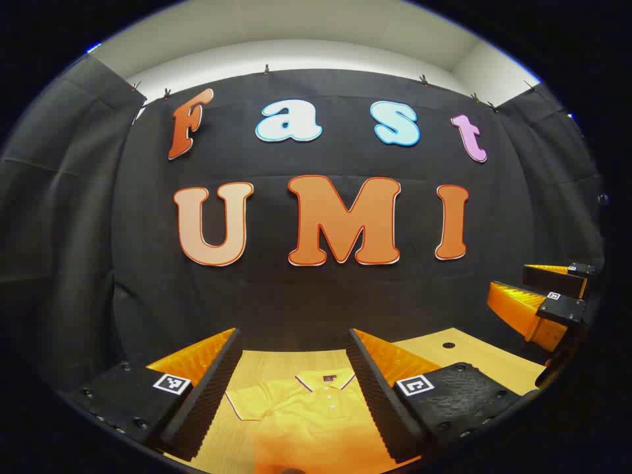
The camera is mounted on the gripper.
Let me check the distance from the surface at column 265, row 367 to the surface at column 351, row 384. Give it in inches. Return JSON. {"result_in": 11.7}
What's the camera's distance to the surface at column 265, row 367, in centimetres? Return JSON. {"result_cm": 57.7}
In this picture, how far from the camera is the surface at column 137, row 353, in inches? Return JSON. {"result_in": 20.4}
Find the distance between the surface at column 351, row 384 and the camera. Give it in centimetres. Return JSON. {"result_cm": 47.4}
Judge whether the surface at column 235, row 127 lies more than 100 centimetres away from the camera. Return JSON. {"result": false}
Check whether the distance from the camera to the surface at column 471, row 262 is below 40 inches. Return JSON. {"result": true}
